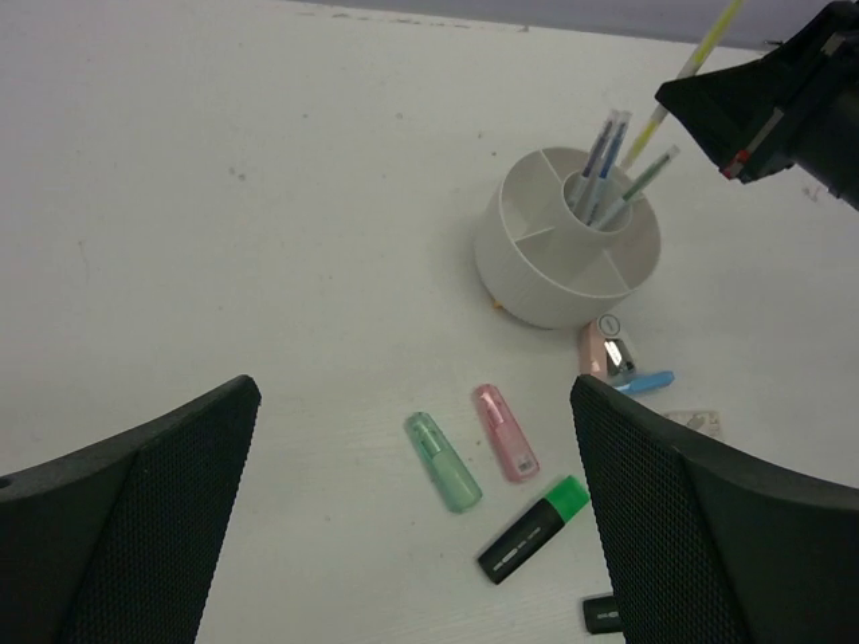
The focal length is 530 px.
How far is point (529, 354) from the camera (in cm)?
48.3
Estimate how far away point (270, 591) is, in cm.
36.2
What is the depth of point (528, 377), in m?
0.474
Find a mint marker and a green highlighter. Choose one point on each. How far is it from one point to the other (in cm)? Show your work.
Mint marker: at (444, 460), depth ≈ 41.5 cm
Green highlighter: at (534, 527), depth ≈ 40.9 cm
Gap in the image plane ≈ 8.7 cm
Depth gap = 41.5 - 40.9 = 0.6 cm
Total distance = sqrt(gap in the image plane^2 + depth gap^2) = sqrt(8.7^2 + 0.6^2) = 8.7 cm
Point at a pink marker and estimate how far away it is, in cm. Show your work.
Position in the image: (505, 431)
Edge pixels: (479, 385), (526, 479)
Size in pixels = sqrt((526 - 479)^2 + (479 - 385)^2) = 105 px
Actual size ≈ 8.6 cm
Depth = focal length * actual size / size in pixels = 530 * 8.6 / 105 = 43.4 cm
